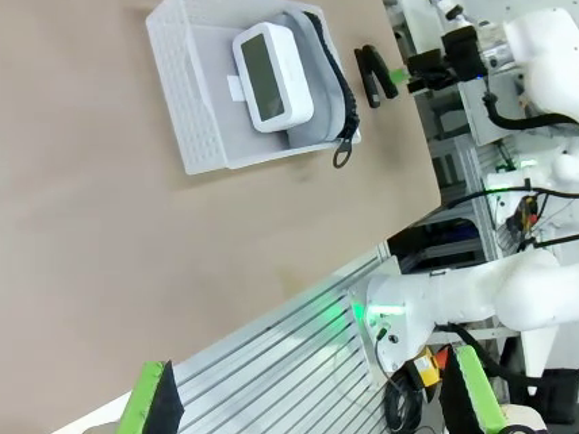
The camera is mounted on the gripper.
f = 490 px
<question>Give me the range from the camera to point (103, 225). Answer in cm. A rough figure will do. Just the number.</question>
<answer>45</answer>
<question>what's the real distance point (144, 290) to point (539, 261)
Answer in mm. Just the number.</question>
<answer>690</answer>
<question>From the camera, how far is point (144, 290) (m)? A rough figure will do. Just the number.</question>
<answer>0.47</answer>
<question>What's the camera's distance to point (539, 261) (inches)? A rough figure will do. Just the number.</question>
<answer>32</answer>
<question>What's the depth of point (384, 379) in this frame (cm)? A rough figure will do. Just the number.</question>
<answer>103</answer>
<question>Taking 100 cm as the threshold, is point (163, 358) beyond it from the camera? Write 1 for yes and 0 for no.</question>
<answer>0</answer>
